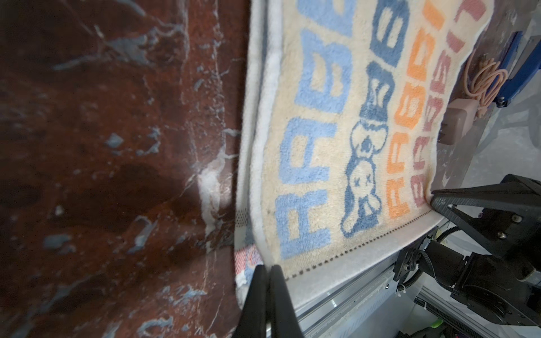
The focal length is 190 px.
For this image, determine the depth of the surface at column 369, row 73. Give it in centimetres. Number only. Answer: 12
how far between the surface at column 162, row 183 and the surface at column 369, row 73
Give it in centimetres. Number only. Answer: 14
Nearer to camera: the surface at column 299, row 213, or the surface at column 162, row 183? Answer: surface at column 162, row 183
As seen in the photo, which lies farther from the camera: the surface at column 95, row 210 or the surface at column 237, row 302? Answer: surface at column 237, row 302
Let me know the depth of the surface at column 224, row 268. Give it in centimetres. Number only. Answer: 11
